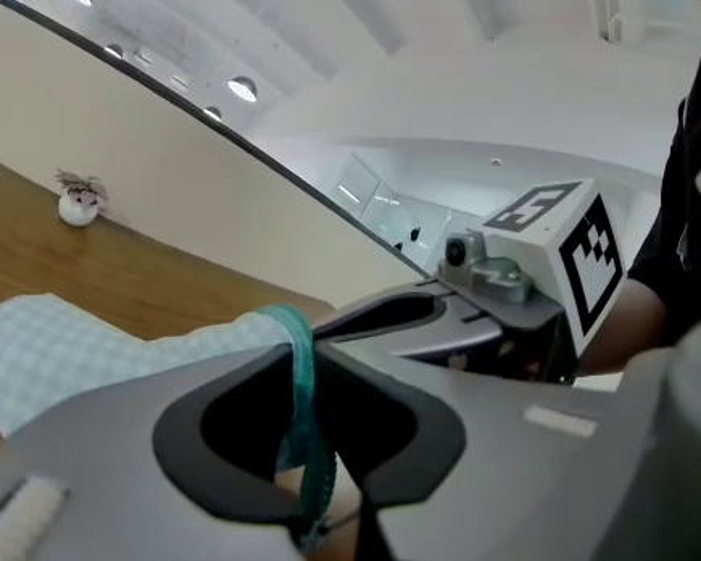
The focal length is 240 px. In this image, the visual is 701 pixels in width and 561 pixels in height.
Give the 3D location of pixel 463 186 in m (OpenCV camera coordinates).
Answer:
(1.986, -1.528, 3.866)

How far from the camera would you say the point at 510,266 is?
4.85 inches

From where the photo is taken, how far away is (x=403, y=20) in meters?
2.022

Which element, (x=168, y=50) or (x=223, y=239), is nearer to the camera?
(x=223, y=239)

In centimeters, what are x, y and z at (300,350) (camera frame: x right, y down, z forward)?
(-2.3, 3.4, 11.5)

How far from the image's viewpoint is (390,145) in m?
2.707

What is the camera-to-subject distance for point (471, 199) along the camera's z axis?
3819mm

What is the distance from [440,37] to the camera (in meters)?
2.041

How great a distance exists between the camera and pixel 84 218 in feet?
0.715

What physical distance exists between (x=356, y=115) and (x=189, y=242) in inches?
132.92

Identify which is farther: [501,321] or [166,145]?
[166,145]

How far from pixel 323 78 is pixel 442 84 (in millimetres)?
2467

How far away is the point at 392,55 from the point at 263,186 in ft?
12.179

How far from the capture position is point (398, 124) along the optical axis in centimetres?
245.1

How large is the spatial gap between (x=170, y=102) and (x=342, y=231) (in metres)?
0.539

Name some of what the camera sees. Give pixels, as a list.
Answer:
- pouch [70,344]

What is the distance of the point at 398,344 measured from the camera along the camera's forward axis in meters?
0.119

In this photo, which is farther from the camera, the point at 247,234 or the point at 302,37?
the point at 302,37
